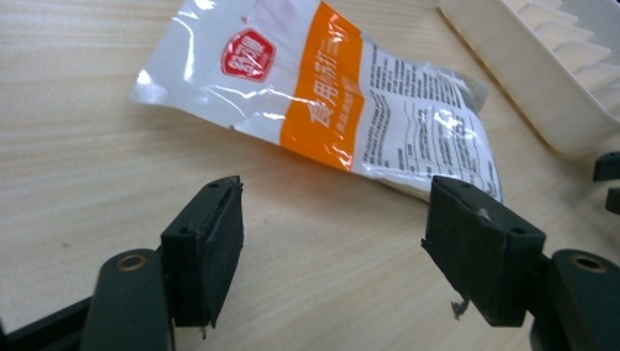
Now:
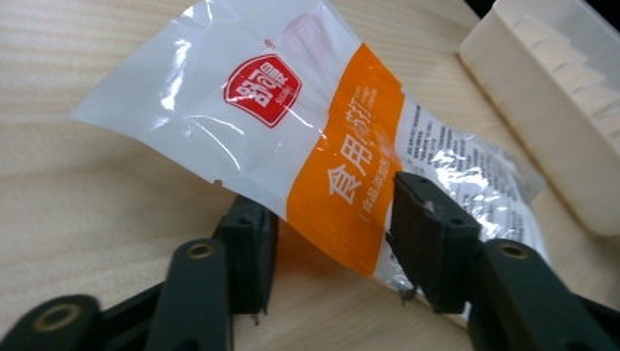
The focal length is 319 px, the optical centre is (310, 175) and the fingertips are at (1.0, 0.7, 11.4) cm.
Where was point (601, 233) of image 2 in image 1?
[564, 150]
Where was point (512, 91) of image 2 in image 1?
[484, 35]
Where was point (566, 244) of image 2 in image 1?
[528, 158]
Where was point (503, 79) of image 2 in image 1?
[477, 26]
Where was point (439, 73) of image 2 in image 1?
[419, 25]
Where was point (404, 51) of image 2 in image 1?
[385, 7]
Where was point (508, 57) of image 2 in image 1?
[479, 5]
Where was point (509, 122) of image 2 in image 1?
[484, 63]
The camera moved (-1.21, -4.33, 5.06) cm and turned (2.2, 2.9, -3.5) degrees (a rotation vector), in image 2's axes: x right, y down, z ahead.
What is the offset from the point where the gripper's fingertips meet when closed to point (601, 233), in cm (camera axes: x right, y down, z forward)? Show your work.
Match in image 1: (564, 150)
Lens distortion: small
Corrected for the turn = (564, 150) rotated by (-2.2, -2.9, 3.5) degrees = (539, 177)
Shift in x = 539 - 601 = -62 px
Pixels from centre = 539 - 310 = 229 px
Depth = (focal length * move right - pixels from centre * move ahead) / shift = (319 * (-1.21) - 229 * 5.06) / (-62) = (-385.99 - 1158.74) / (-62) = -1544.73 / (-62) = 24.9 cm
Right of the camera ~ 23.0 cm
Down from the camera ~ 4.6 cm
From the fingertips = (right, down, depth) - fingertips = (23.0, 4.6, 24.9) - (1.0, 0.7, 11.4) = (22.0, 3.9, 13.5) cm
Between the fingers? no
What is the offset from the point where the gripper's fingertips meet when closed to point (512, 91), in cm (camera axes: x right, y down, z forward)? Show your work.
Match in image 1: (484, 35)
Lens distortion: small
Corrected for the turn = (484, 35) rotated by (-2.2, -2.9, 3.5) degrees = (469, 63)
Shift in x = 469 - 512 = -43 px
Pixels from centre = 469 - 310 = 159 px
Depth = (focal length * move right - pixels from centre * move ahead) / shift = (319 * (-1.21) - 159 * 5.06) / (-43) = (-385.99 - 804.54) / (-43) = -1190.53 / (-43) = 27.7 cm
Right of the camera ~ 17.8 cm
Down from the camera ~ -7.4 cm
From the fingertips = (right, down, depth) - fingertips = (17.8, -7.4, 27.7) - (1.0, 0.7, 11.4) = (16.8, -8.1, 16.3) cm
Between the fingers? no
